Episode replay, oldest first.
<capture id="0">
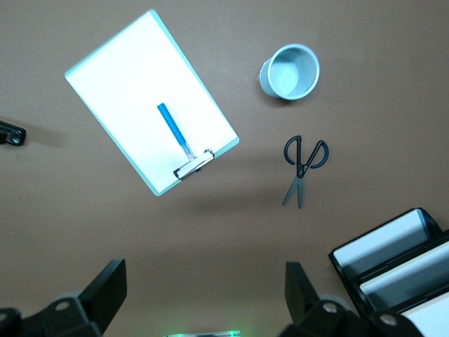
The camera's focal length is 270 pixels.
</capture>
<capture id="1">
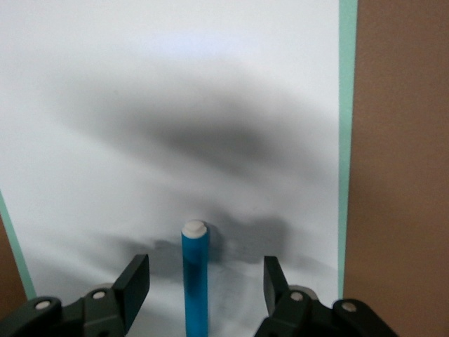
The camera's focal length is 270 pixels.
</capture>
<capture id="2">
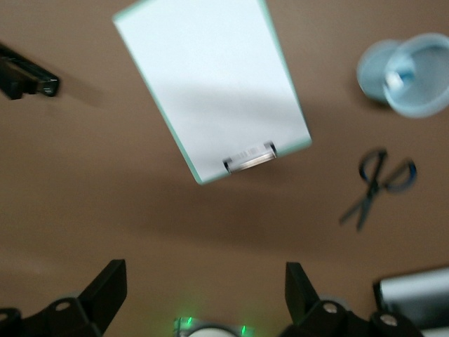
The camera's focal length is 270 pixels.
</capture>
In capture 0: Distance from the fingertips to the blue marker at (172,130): 428 mm.
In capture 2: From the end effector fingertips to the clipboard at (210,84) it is 348 mm.
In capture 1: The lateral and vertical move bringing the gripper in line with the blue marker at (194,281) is 9 mm left and 11 mm down.
